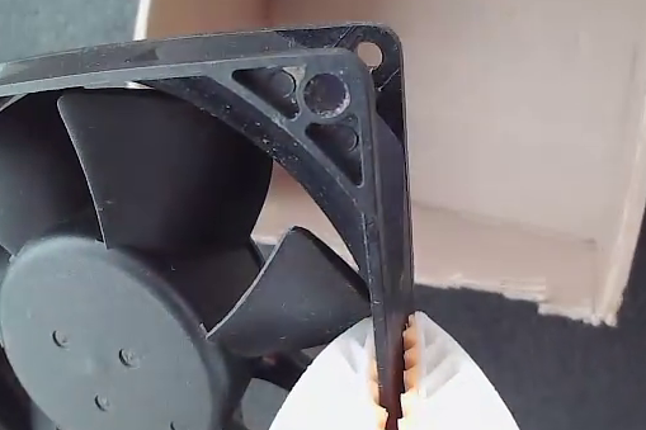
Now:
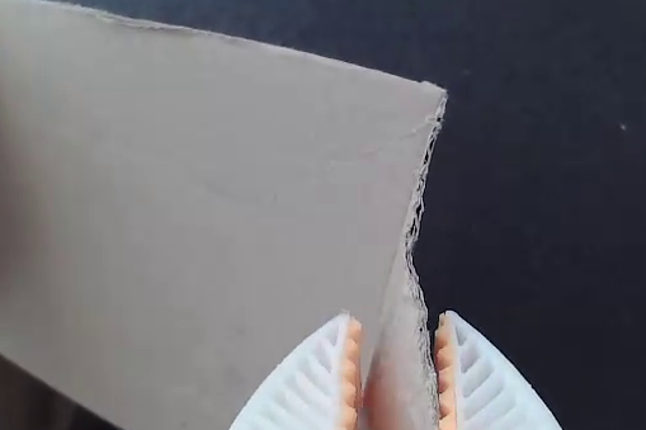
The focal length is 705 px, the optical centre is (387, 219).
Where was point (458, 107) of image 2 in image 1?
out of view
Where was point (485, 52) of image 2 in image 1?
out of view
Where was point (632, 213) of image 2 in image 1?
out of view
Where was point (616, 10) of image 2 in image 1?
out of view
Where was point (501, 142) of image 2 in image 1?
out of view
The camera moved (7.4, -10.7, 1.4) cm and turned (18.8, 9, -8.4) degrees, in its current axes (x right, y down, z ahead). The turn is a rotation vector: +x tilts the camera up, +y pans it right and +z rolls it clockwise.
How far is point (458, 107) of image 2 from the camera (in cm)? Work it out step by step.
In image 1: out of view, so can't triangulate
Estimated depth ≈ 29.8 cm
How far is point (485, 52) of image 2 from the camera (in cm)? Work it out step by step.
In image 1: out of view, so can't triangulate
Estimated depth ≈ 30.1 cm
